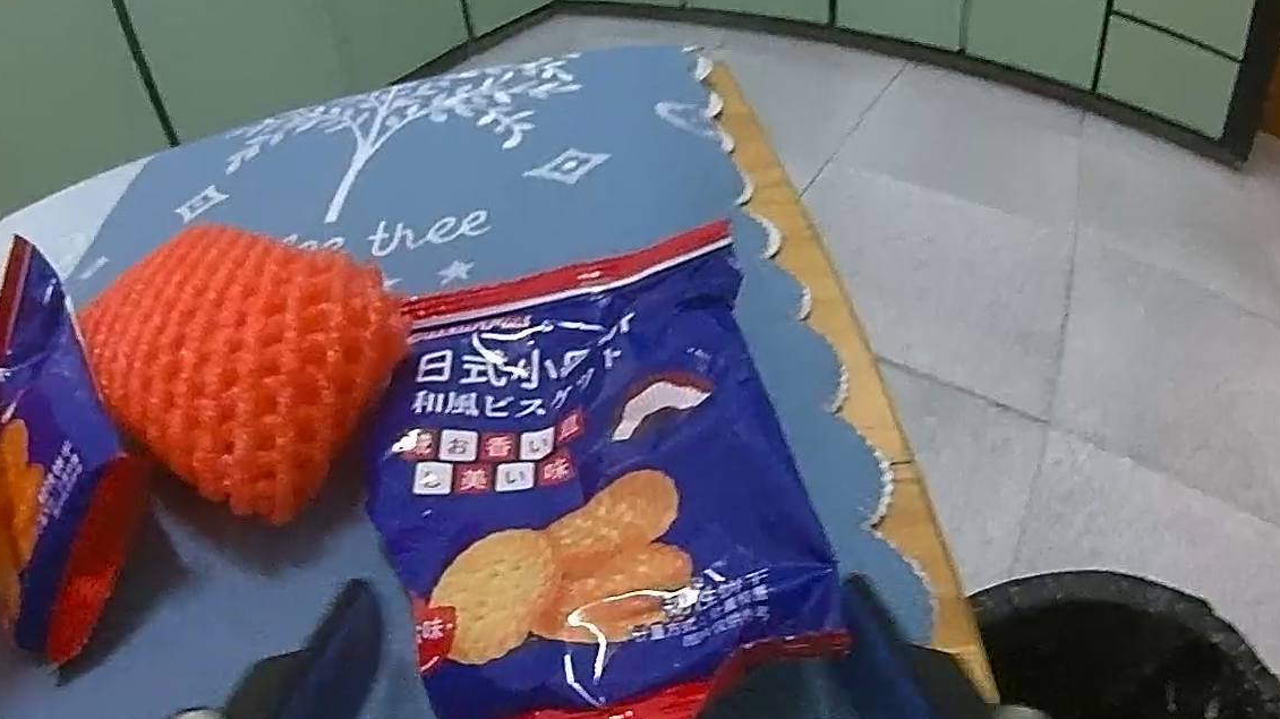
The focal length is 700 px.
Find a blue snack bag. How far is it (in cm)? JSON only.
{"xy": [589, 508], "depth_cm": 13.3}
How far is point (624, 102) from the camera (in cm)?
28.9
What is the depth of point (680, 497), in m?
0.126
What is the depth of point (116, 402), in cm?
14.3
